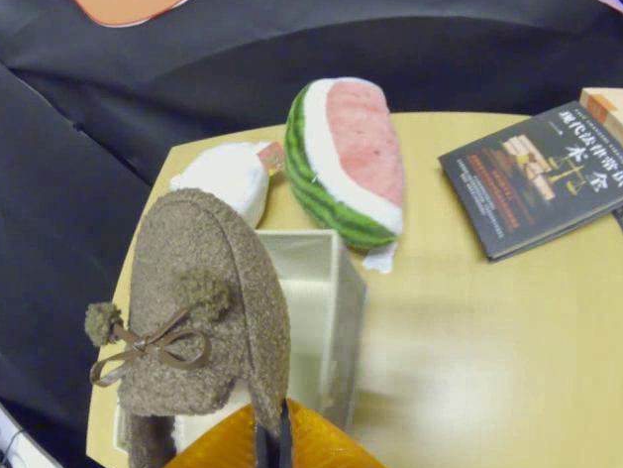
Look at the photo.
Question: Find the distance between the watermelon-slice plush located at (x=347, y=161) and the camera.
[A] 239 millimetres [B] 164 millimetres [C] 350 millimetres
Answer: [C]

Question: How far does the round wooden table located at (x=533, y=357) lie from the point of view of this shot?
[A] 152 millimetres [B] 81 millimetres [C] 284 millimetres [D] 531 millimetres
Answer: [C]

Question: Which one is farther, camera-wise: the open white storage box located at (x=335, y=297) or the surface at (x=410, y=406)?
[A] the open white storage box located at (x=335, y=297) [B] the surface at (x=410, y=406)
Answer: [B]

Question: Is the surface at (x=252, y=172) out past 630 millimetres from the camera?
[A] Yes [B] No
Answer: [B]

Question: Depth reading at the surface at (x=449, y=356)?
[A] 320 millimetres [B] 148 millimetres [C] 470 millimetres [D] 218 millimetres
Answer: [A]

